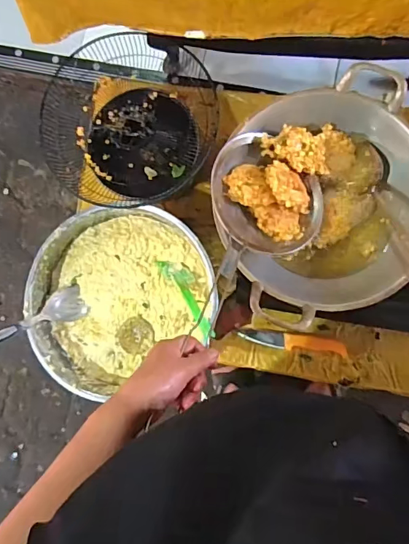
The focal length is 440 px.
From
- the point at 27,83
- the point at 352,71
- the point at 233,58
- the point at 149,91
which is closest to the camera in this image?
the point at 352,71

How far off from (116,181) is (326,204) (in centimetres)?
42.7

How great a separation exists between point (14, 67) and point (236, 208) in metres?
1.101

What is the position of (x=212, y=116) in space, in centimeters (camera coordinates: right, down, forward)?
(1.7, -31.5, 84.3)

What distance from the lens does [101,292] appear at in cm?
93.9

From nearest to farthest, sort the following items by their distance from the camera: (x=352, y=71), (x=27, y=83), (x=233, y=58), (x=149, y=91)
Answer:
(x=352, y=71) < (x=149, y=91) < (x=233, y=58) < (x=27, y=83)

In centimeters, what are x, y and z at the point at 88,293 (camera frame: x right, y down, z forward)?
(-24.3, 3.9, 93.6)

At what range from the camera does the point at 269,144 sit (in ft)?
2.423

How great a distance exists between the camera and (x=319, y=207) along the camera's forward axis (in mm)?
774

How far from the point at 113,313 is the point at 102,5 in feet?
1.920

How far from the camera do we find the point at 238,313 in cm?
94.9

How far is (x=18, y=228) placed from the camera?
139.2cm

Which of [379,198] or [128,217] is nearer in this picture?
[379,198]

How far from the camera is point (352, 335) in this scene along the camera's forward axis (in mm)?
932

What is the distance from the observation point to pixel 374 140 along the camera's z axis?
76.1 cm

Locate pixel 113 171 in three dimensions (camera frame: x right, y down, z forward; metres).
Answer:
(-0.187, -0.214, 0.896)

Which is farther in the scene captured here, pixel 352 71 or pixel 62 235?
pixel 62 235

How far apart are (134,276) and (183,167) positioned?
0.253 m

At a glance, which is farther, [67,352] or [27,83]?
[27,83]

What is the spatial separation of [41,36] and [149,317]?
58.4 cm

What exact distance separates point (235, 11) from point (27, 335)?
710 mm

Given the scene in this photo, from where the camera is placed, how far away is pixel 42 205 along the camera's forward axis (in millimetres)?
1382

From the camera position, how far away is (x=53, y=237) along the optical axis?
88.6cm
